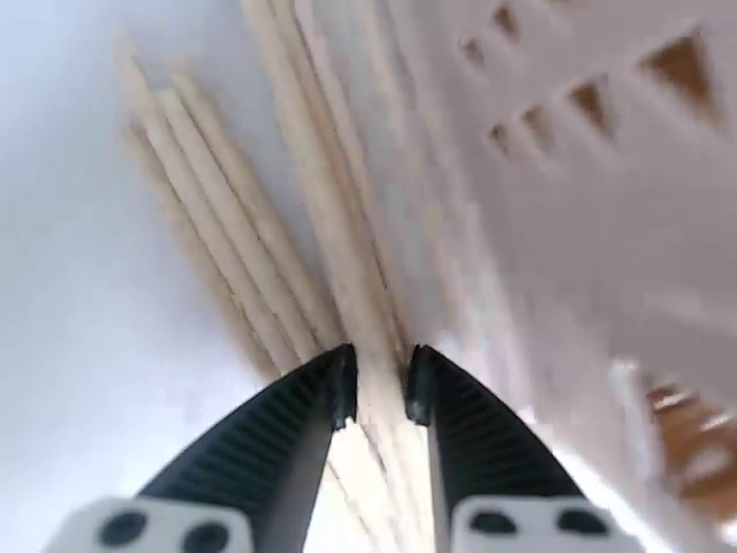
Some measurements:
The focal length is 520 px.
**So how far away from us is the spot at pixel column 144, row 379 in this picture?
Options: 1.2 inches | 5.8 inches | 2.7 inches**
5.8 inches

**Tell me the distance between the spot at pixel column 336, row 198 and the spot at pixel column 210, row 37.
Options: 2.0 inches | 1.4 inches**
2.0 inches

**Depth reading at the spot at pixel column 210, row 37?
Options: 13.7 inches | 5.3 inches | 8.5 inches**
5.3 inches

